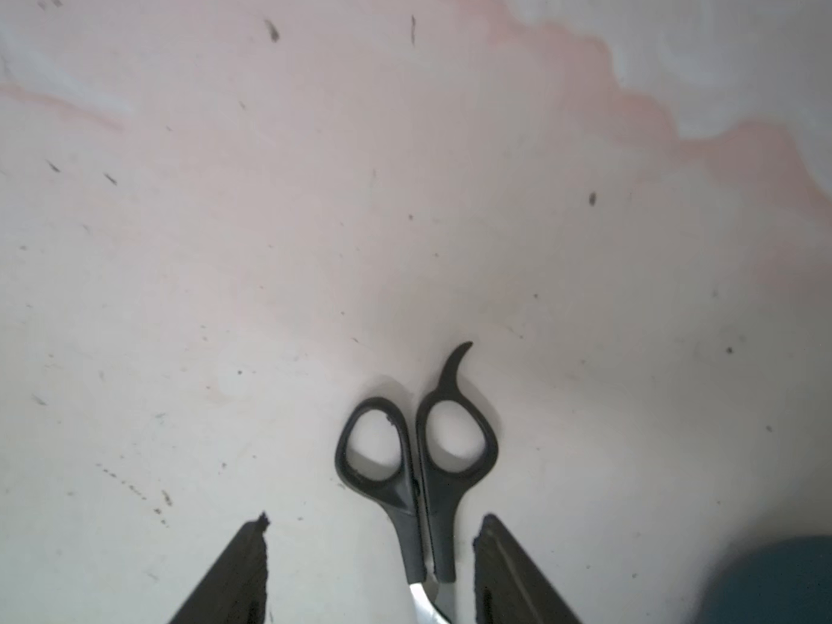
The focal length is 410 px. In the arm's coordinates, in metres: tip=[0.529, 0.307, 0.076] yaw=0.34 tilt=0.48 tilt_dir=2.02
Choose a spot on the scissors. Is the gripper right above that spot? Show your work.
Scissors: at (422, 489)
Where the gripper would land: (376, 468)
Error right in the picture ≈ 0.016 m
Error up in the picture ≈ -0.006 m
Picture right, in the arm's axes = (cos(yaw), sin(yaw)) = (cos(0.34), sin(0.34)) = (0.943, 0.333)
Picture up, in the arm's axes = (-sin(yaw), cos(yaw)) = (-0.333, 0.943)
Move = error right · picture right + error up · picture up = 0.016 · (0.943, 0.333) + (-0.006) · (-0.333, 0.943) = (0.017, 0.000) m
Goal = tip + move = (0.529, 0.307) + (0.017, 0.000) = (0.546, 0.307) m
Length of the move = √(0.017² + 0.000²) = 0.017 m
Lined up (within 0.02 m)? 0.017 < 0.02, so yes
